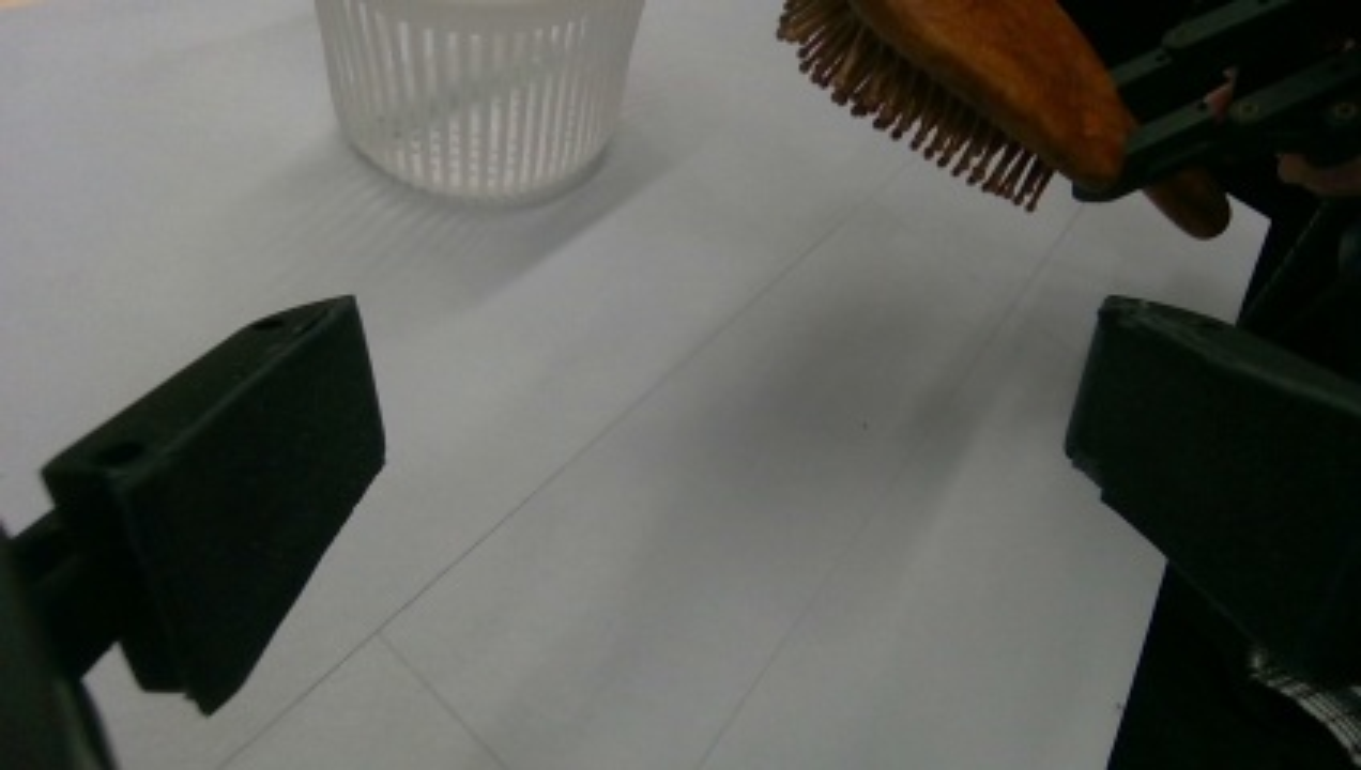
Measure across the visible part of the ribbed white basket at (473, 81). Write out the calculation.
Physical span ≈ 11.2 cm
Opposite edges: (335, 101), (617, 101)
Span in the image = 617 - 335 = 282 px
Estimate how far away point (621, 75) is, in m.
0.299
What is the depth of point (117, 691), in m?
0.173
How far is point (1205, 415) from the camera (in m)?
0.071
